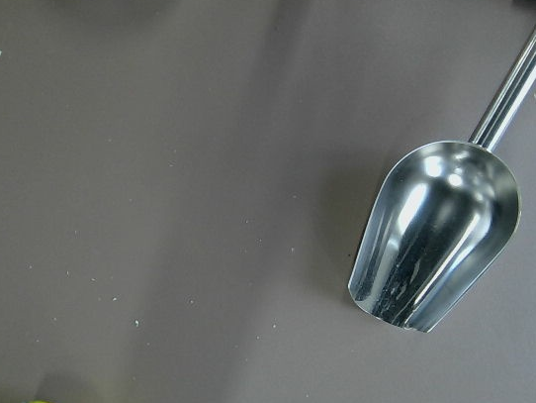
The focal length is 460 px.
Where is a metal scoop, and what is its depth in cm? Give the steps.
Position in the image: (443, 218)
Endpoints: (433, 142), (519, 217)
Size in the image = √((519 - 433)² + (217 - 142)²) = 114 px
Actual size ≈ 7.8 cm
Distance from the camera = focal length · actual size / size in the image = 460 · 7.8 / 114 = 31.5 cm
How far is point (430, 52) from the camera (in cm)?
36.3
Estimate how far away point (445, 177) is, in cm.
33.1
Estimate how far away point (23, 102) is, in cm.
38.5
